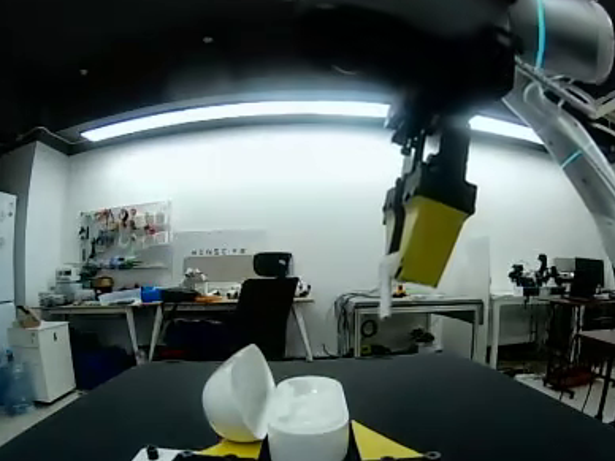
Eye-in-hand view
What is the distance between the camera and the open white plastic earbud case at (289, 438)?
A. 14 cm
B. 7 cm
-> B. 7 cm
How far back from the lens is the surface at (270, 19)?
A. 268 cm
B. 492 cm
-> A. 268 cm
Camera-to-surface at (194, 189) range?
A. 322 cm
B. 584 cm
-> A. 322 cm
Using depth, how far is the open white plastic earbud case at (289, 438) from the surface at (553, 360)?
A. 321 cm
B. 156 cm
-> A. 321 cm
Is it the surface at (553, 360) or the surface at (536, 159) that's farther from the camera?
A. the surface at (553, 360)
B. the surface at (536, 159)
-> B. the surface at (536, 159)
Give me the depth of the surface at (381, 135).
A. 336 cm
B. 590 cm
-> A. 336 cm
